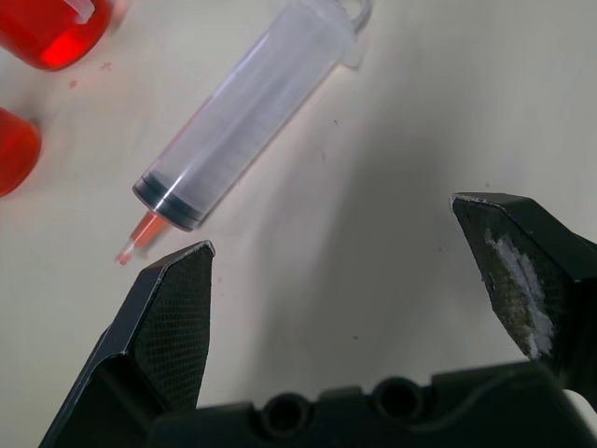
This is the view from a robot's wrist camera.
deeper object, the point at (49, 91) vs the point at (105, 259) ... point at (49, 91)
the point at (194, 367) distance from viewpoint (centimetres) ... 7.9
distance between the point at (257, 205) and the point at (178, 399) (centimetres) ... 12.0
depth at the point at (276, 268) (centimetres) ... 16.8
